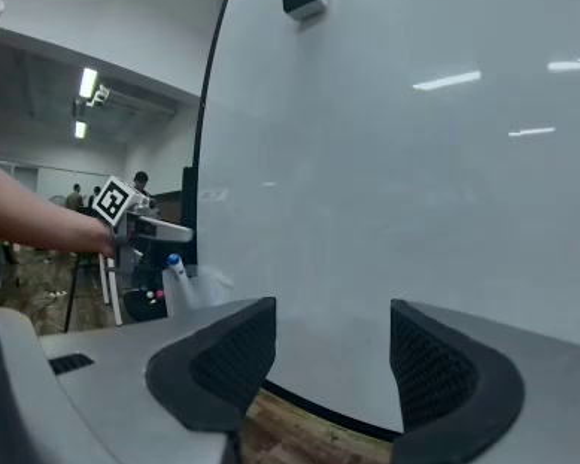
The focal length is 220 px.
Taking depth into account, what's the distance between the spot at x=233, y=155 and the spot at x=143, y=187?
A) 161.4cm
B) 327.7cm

B)

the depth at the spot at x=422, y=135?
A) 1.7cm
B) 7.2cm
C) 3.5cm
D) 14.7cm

D)

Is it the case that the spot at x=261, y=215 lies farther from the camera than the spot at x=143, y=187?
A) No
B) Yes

A)

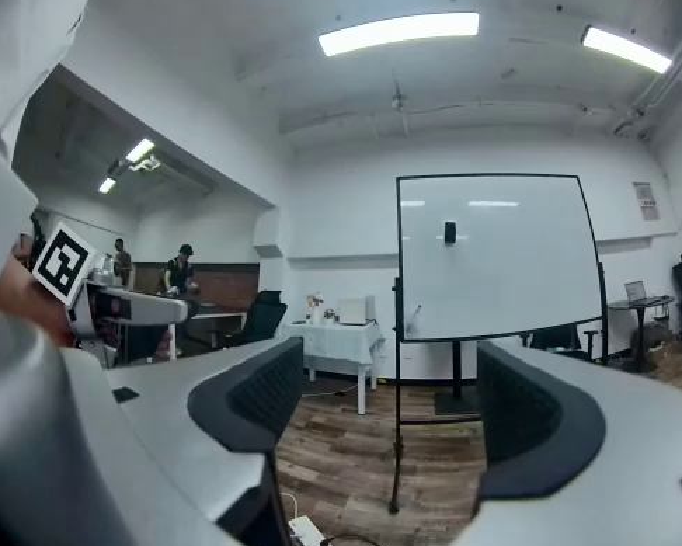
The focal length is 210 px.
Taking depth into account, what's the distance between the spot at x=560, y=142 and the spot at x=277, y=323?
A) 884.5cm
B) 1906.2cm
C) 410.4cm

C)

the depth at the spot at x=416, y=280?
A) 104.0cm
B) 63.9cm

A)

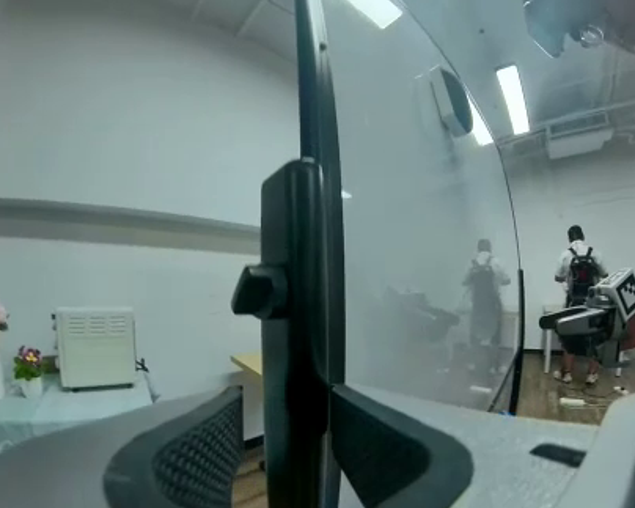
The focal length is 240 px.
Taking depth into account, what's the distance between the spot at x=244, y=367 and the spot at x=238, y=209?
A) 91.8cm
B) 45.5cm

A)

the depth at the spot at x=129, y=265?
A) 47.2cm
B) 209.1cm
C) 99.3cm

C)

